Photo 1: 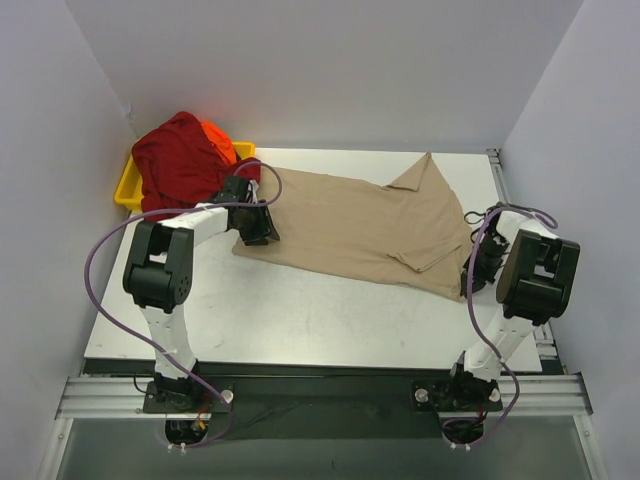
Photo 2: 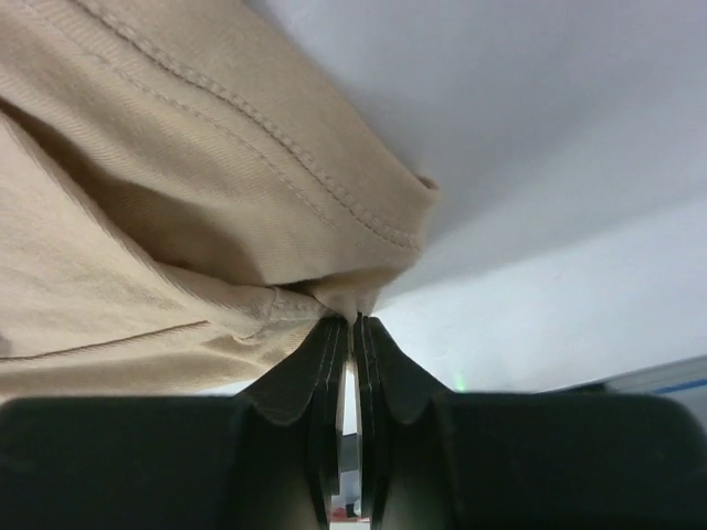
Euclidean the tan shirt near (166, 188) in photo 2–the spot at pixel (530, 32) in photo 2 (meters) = 0.081
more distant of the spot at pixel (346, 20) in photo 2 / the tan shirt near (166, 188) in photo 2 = tan shirt near (166, 188) in photo 2
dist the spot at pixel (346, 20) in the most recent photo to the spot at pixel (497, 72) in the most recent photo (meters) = 0.032
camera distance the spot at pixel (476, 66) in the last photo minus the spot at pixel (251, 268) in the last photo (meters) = -0.037
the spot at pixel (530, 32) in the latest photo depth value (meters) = 0.079
